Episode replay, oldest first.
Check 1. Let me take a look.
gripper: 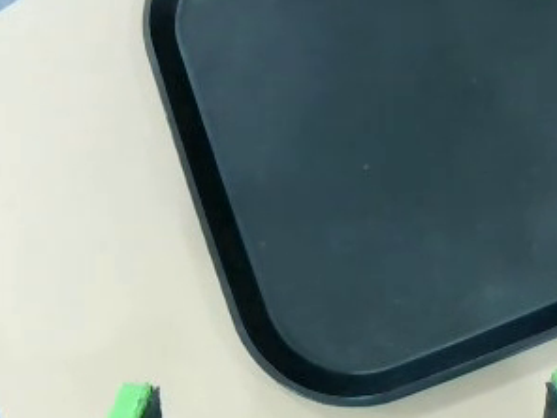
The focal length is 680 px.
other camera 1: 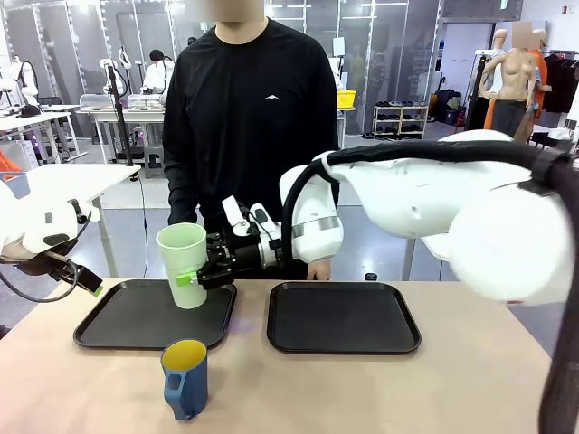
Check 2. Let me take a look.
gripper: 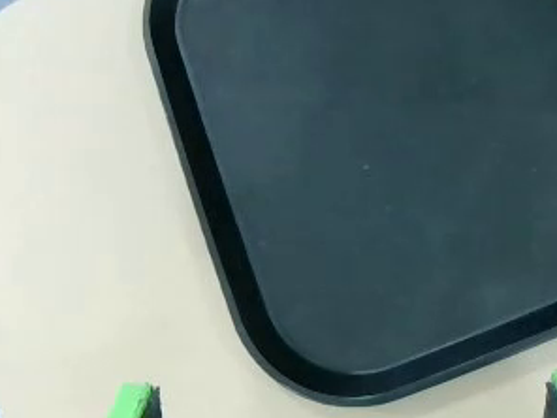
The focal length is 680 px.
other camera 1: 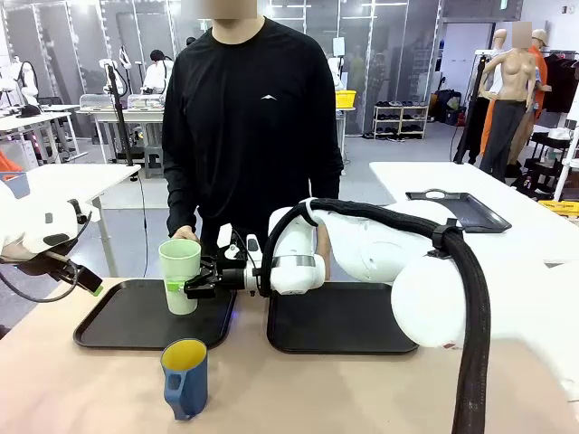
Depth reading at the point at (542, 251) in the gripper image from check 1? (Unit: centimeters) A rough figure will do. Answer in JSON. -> {"estimate_cm": 29}
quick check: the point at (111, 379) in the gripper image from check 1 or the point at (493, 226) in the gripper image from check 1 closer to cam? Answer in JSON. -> {"estimate": "point at (493, 226) in the gripper image from check 1"}
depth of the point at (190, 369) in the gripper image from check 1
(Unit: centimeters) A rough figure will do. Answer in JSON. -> {"estimate_cm": 33}
